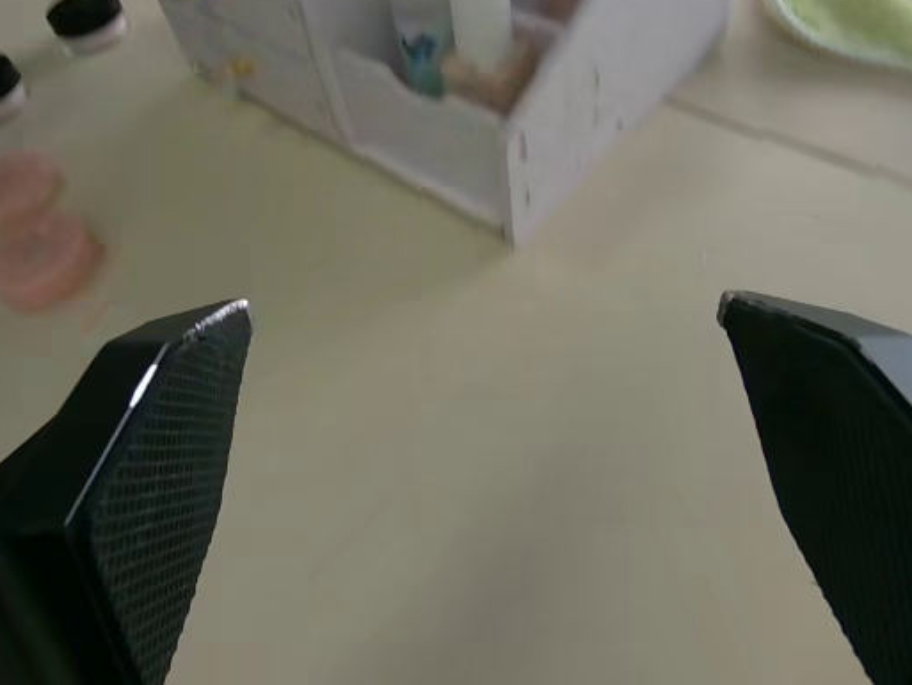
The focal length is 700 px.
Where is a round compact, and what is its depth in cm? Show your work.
Pixel: (88, 18)
Edges: (57, 36), (119, 5)
Span in pixels = sqrt((119 - 57)^2 + (36 - 5)^2) = 69 px
Physical span: about 4.9 cm
Depth = focal length * physical span / span in pixels = 700 * 4.9 / 69 = 49.7 cm
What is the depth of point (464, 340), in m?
0.293
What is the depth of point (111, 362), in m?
0.073
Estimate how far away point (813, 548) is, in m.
0.077
